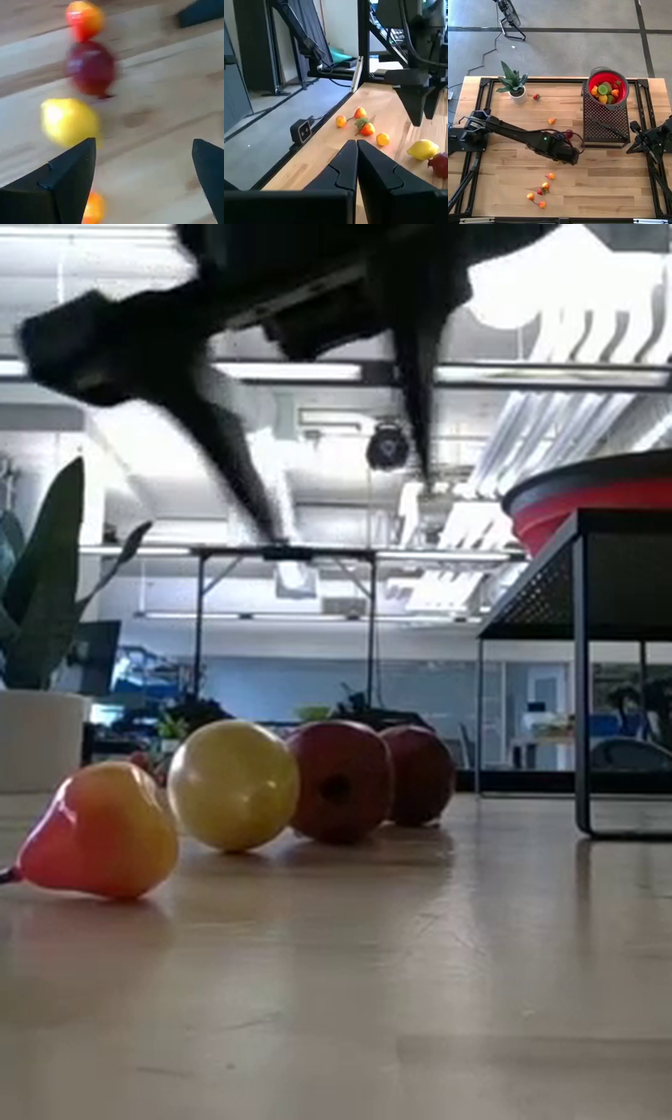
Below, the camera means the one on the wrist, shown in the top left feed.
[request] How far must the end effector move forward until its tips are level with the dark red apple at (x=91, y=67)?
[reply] 7.2 cm
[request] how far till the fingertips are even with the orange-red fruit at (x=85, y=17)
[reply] 9.3 cm
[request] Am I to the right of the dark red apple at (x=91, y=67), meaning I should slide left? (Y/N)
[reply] Y
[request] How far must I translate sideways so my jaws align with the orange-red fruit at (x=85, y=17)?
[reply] 4.4 cm to the left
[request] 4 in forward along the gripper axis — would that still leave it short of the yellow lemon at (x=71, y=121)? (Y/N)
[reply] N
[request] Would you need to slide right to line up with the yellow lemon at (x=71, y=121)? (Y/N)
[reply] N
